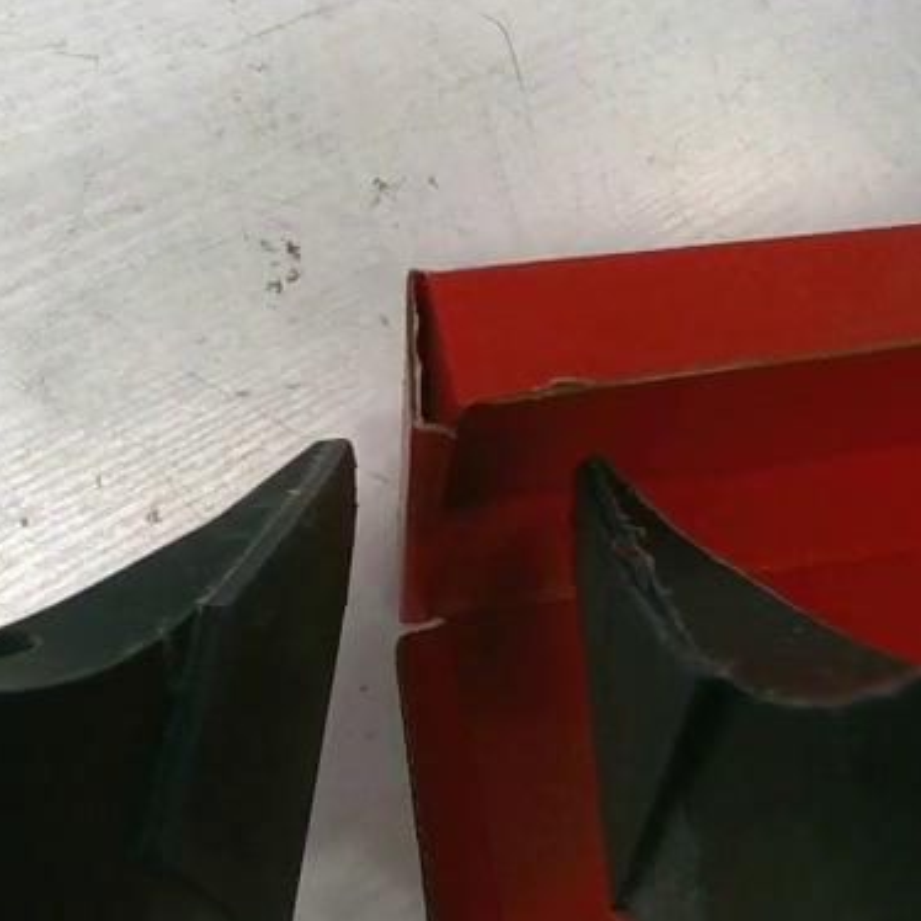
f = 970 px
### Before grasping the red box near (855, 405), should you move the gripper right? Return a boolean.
True

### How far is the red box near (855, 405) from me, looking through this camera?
Approx. 174 millimeters.

